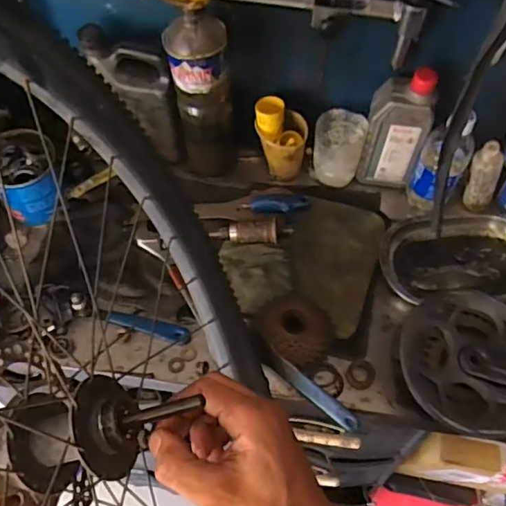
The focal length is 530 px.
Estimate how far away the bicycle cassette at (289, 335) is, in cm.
67.4
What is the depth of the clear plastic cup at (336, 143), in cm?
76.8
